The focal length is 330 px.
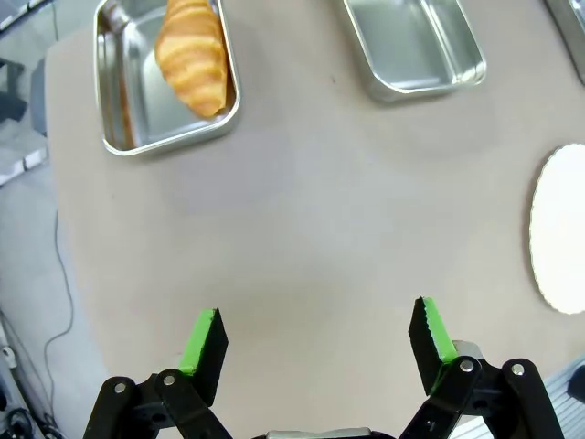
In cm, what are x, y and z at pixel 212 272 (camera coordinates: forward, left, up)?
(31.1, 7.8, -4.6)

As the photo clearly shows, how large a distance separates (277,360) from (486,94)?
37.3 centimetres

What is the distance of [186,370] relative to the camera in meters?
0.10

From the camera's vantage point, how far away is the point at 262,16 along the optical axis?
30.3cm

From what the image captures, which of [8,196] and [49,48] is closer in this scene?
[49,48]

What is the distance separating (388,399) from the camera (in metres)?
0.32

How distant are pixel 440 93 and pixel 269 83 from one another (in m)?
0.17

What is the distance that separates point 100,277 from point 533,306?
50.6cm

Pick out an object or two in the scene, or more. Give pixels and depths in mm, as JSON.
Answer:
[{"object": "bread", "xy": [194, 55], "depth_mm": 243}, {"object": "container", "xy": [138, 101], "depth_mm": 298}]

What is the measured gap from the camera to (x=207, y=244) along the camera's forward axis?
0.31 m

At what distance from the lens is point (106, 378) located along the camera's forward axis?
1.20 metres

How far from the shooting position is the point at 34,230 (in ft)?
3.82

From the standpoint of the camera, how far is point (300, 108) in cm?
30.9

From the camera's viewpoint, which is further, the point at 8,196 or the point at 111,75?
the point at 8,196

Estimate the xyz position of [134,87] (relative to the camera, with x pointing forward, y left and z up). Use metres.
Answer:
(0.298, 0.164, 0.142)

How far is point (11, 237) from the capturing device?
45.61 inches

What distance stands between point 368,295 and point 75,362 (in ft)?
4.89
